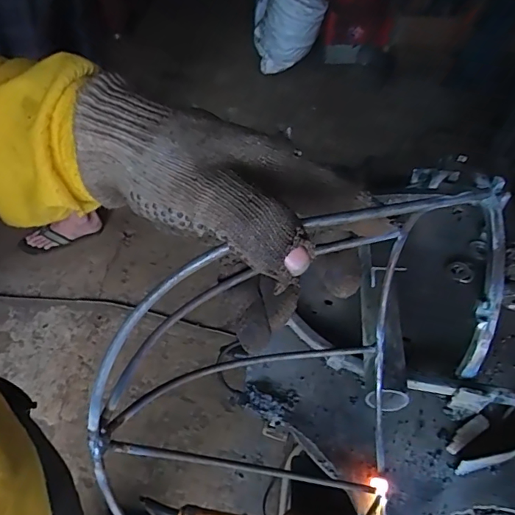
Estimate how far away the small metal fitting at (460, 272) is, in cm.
49.2
